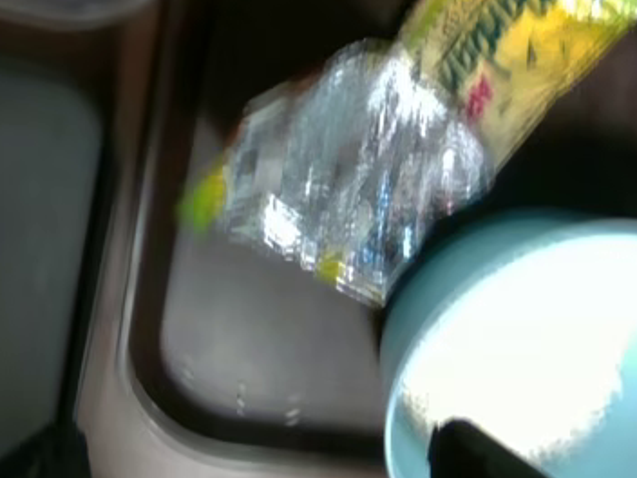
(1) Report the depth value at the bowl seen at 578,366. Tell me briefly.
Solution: Estimated at 0.239 metres.
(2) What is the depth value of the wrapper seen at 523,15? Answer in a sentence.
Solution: It's about 0.191 metres away.
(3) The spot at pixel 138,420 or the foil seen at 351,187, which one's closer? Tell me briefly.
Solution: The foil seen at 351,187.
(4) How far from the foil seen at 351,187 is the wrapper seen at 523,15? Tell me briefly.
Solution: Somewhere around 0.077 metres.
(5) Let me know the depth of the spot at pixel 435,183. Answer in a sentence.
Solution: It's about 0.193 metres away.
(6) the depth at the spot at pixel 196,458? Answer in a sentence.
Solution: The spot at pixel 196,458 sits about 0.222 metres away.
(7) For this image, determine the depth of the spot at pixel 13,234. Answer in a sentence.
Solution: I'd estimate 0.184 metres.
